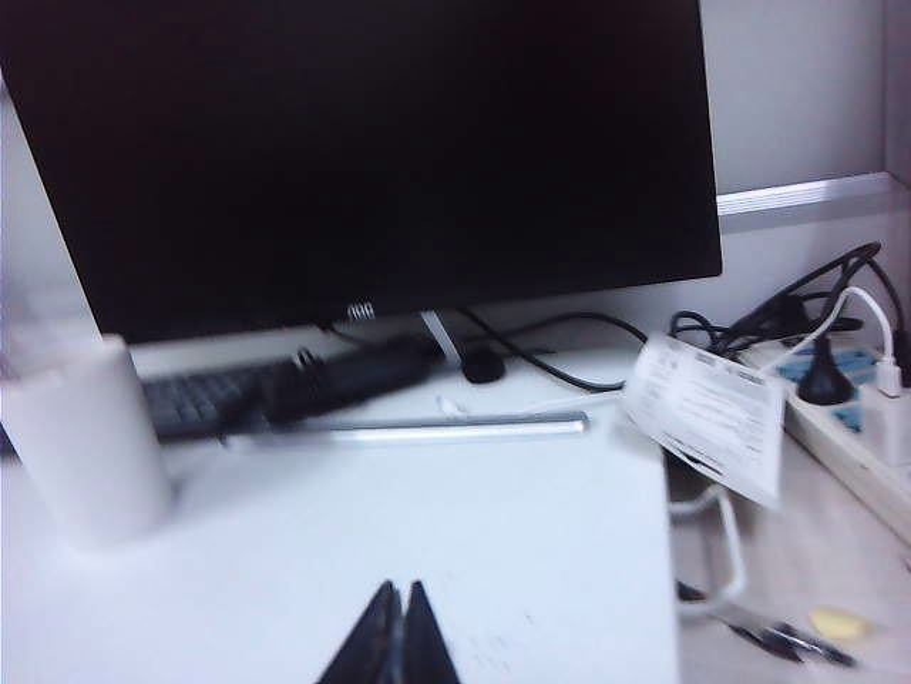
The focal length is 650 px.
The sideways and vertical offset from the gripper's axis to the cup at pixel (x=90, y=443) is 9.1 inches to the left and 7.4 inches down.
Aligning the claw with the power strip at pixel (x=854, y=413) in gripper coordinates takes 10.4 inches to the right and 7.4 inches down.
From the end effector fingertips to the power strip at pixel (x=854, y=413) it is 17.1 inches.
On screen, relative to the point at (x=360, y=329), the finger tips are lower.
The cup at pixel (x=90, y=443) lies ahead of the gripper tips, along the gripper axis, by 9.7 inches.
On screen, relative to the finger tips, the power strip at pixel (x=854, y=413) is higher.
